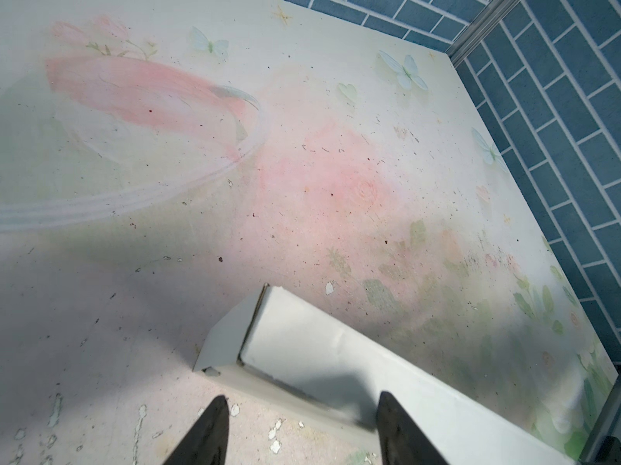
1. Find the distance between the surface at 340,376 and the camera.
93 millimeters
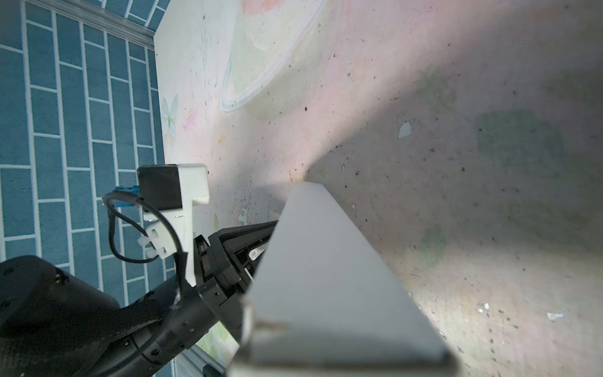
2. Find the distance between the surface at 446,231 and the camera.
153 millimeters
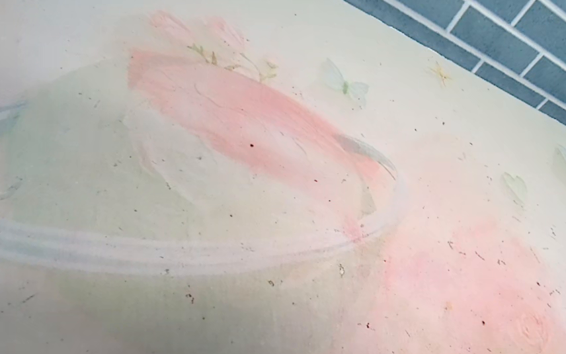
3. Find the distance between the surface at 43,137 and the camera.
257 millimeters
